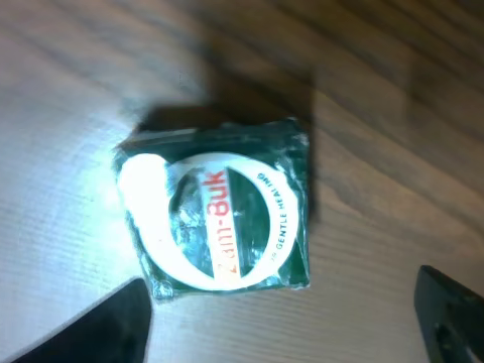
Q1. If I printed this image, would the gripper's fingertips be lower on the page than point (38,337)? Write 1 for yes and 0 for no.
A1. 0

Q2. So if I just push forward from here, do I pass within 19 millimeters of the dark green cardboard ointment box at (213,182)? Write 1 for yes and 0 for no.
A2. 0

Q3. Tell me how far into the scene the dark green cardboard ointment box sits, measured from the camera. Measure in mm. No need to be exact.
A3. 99 millimeters

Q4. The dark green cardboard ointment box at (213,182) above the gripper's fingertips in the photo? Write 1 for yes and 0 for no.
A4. 1

